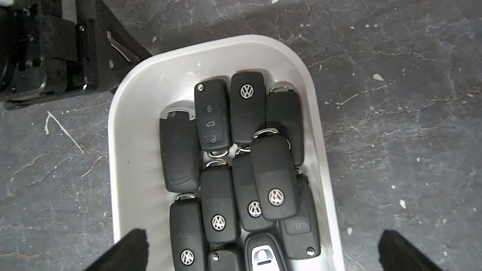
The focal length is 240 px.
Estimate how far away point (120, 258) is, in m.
0.08
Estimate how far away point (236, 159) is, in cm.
22.2
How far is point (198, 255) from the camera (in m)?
0.22
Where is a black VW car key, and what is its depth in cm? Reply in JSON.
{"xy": [247, 86], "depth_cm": 22.1}
